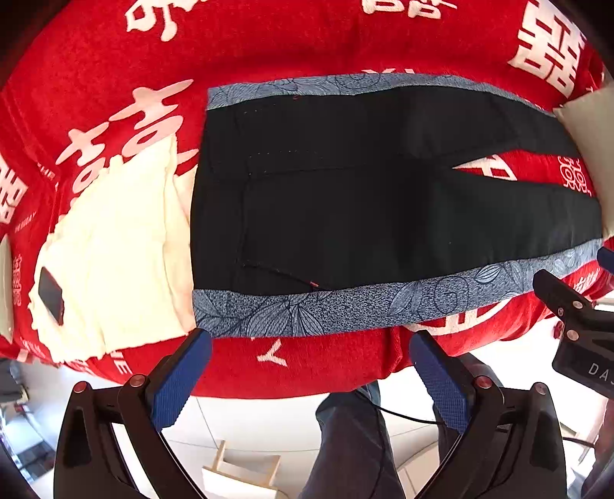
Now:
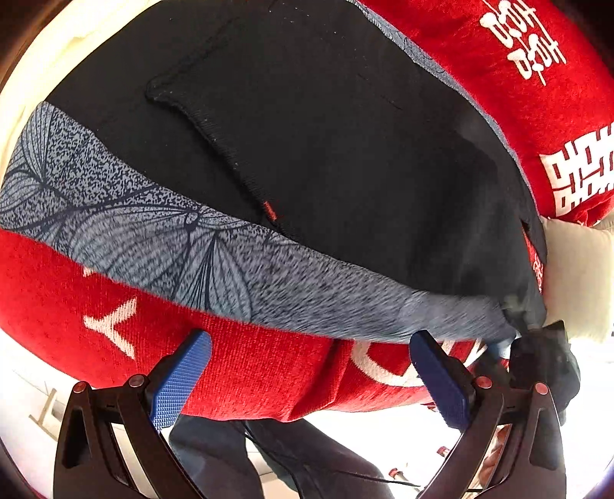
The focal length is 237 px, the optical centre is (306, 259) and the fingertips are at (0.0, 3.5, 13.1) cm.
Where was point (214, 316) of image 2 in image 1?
[310, 335]
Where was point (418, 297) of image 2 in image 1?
[405, 289]
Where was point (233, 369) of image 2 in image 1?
[333, 352]
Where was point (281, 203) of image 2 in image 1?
[317, 278]
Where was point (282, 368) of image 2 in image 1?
[359, 344]
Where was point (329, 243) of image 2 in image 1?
[345, 282]
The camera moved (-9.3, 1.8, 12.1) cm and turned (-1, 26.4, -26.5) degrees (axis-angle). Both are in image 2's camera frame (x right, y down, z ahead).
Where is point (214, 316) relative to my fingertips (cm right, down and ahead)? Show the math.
In image 1: (310, 335)
Lens distortion: too large to triangulate
Depth ~ 11.2 cm
Right of the camera ~ -4.7 cm
Down from the camera ~ 2.9 cm
From the fingertips = (right, down, depth) - fingertips = (-4.7, 2.9, 11.2) - (0.0, 3.5, 13.1) = (-4.7, -0.6, -1.9) cm
Would the fingertips close on that exact spot? maybe
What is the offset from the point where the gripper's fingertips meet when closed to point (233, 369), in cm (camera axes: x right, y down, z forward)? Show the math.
In image 1: (333, 352)
Lens distortion: too large to triangulate
Depth ~ 12.5 cm
Right of the camera ~ -4.3 cm
Down from the camera ~ 6.5 cm
From the fingertips = (right, down, depth) - fingertips = (-4.3, 6.5, 12.5) - (0.0, 3.5, 13.1) = (-4.3, 3.0, -0.6) cm
Would the fingertips close on that exact spot? no
